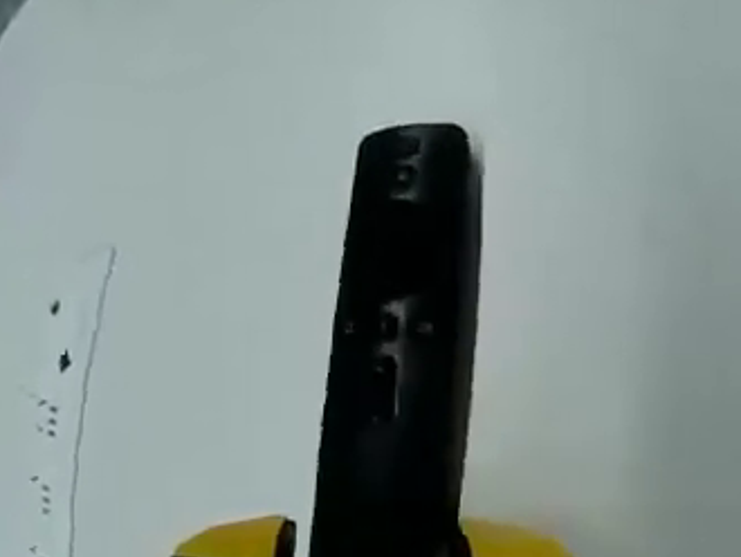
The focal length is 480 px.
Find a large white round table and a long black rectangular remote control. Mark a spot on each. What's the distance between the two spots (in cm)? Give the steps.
Large white round table: pixel (710, 268), depth ≈ 12.1 cm
Long black rectangular remote control: pixel (394, 371), depth ≈ 13.2 cm
Gap in the image plane ≈ 10.3 cm
Depth gap = 13.2 - 12.1 = 1.1 cm
Distance = √(gap in the image plane² + depth gap²) = √(10.3² + 1.1²) = 10.4 cm
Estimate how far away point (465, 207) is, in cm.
14.8
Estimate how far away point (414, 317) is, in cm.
13.7
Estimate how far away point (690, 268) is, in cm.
12.3
